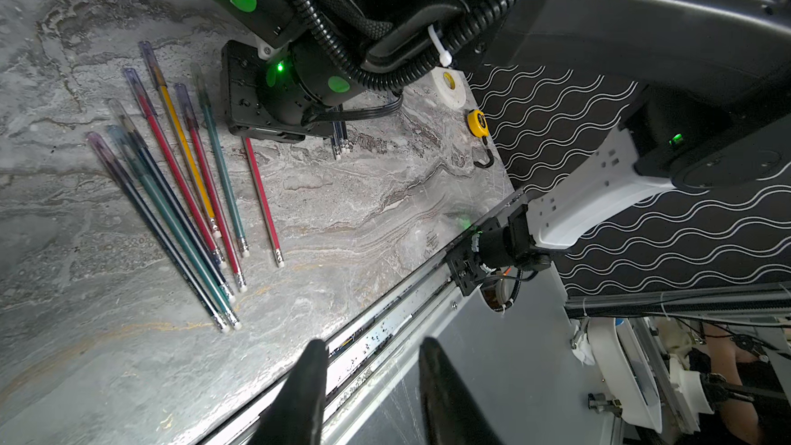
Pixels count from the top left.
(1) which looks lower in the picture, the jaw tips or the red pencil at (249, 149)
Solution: the jaw tips
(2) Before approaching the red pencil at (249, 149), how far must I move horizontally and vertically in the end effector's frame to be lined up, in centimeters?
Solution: left: 13.8 / down: 2.7
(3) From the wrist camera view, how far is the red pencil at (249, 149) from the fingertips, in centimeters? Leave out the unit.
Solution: 28.7
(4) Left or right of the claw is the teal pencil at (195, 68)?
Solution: left
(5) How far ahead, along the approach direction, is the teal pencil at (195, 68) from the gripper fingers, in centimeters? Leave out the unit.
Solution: 28.0
